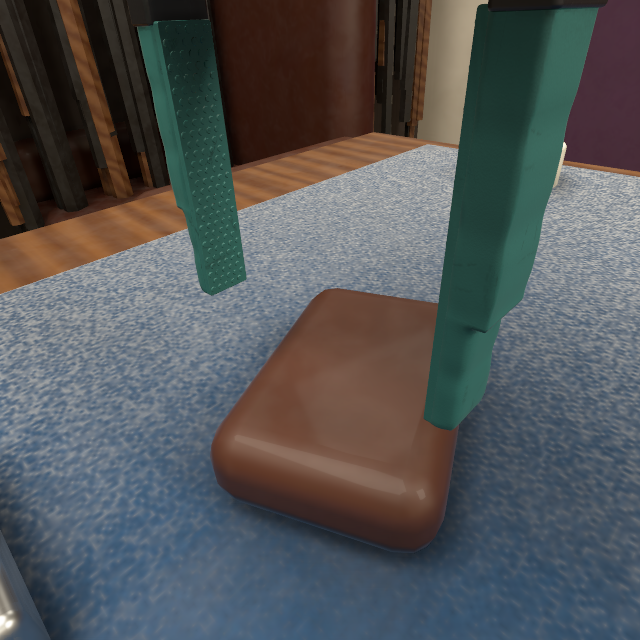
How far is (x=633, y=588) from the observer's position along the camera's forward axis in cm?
18.2

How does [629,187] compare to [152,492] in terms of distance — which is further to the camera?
[629,187]

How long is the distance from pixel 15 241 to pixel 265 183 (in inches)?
13.73

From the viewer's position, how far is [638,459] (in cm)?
23.4

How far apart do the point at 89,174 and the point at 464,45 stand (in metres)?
1.932

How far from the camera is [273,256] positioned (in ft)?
1.479

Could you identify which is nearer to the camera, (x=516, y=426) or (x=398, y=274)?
(x=516, y=426)

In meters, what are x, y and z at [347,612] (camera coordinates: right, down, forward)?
(0.011, 0.116, 0.179)

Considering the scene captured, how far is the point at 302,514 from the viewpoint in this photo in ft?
0.636

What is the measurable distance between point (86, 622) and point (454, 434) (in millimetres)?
172

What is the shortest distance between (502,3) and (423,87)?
229.1cm

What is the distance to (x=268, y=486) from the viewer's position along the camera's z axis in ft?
0.634

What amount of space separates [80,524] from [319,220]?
39.4 centimetres

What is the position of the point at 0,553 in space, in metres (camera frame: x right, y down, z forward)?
(-0.123, 0.090, 0.174)

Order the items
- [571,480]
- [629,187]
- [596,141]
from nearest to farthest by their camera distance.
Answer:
[571,480] → [629,187] → [596,141]

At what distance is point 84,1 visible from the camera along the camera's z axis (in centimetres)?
122.2

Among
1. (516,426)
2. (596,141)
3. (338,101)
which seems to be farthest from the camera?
(596,141)

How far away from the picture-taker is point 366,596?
184 millimetres

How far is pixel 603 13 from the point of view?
183.6 cm

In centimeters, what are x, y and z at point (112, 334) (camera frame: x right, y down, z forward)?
(-16.0, 1.1, 34.7)

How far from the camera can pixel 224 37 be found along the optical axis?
1.307 metres

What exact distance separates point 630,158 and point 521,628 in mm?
2367

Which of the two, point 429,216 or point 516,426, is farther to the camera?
point 429,216
